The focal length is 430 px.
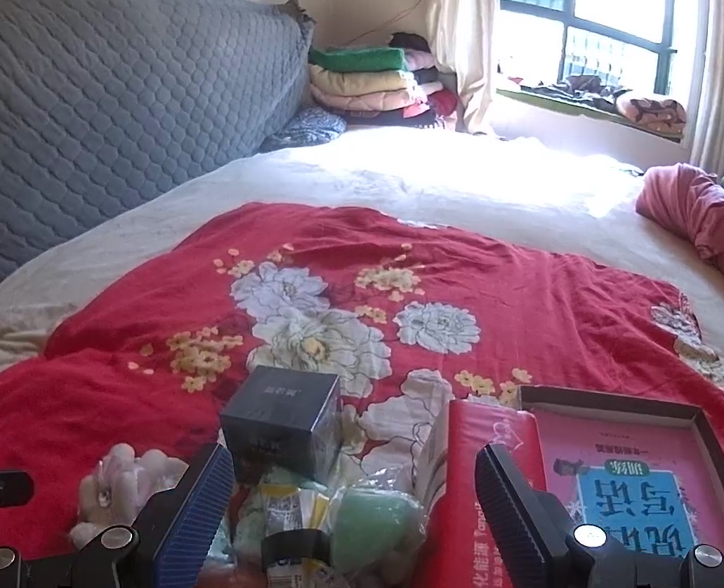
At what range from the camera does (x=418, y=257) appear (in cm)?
65.9

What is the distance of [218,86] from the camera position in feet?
3.813

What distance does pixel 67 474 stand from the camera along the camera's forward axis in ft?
0.937

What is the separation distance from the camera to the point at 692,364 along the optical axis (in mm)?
462

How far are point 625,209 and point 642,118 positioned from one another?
198.3cm

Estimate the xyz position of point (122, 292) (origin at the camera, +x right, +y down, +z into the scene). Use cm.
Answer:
(-32.2, -0.9, 52.3)

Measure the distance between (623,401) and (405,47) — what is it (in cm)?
264.5

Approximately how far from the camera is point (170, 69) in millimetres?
950

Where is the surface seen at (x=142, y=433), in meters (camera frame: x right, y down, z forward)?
(-0.197, 0.120, 0.337)

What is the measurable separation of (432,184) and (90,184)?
79.1cm

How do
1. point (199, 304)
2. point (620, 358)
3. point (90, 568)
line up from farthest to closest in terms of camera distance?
1. point (199, 304)
2. point (620, 358)
3. point (90, 568)

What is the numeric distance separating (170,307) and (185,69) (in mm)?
844

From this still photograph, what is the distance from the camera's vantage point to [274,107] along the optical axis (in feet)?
4.894

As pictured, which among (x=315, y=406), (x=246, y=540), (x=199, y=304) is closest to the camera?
(x=246, y=540)

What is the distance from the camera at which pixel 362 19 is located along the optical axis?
245.2 centimetres

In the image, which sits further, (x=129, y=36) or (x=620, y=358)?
(x=129, y=36)

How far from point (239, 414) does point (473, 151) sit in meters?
1.397

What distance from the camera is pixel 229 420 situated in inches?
11.71

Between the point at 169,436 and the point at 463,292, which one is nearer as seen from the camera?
the point at 169,436

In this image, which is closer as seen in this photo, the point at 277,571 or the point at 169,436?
the point at 277,571

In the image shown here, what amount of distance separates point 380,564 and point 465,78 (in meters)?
2.712

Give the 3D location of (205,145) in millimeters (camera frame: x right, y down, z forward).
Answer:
(-442, -432, 1136)

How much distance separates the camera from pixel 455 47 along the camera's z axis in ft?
7.643
